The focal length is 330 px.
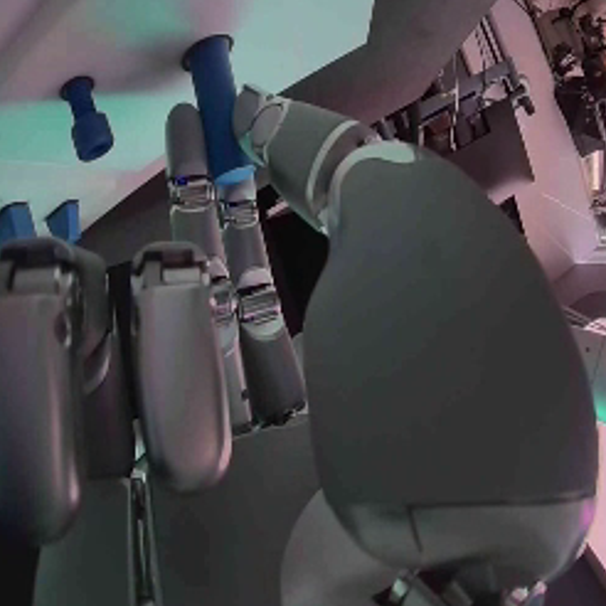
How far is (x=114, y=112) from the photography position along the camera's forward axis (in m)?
0.111

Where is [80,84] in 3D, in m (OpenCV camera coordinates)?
(-0.071, -0.051, 0.080)

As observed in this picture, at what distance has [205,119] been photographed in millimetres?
114

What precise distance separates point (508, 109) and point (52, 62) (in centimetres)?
159.3

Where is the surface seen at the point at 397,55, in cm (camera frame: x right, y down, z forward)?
(8.9, -18.2, 26.4)

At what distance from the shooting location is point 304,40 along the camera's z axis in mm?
149

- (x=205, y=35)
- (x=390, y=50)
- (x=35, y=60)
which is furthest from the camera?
(x=390, y=50)

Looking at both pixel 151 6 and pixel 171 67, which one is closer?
pixel 151 6

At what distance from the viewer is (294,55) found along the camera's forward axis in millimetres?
158

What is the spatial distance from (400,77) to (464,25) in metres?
0.100

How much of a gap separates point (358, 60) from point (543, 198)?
126.09 inches

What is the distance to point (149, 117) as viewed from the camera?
13.2 cm

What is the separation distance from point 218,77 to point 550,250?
352.8cm

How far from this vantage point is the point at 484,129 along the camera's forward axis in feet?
4.067

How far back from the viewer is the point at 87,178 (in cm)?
15.1

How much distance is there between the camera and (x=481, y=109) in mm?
1228

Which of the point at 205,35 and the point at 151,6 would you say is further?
the point at 205,35

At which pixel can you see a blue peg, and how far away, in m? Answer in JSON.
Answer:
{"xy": [213, 109], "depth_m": 0.112}
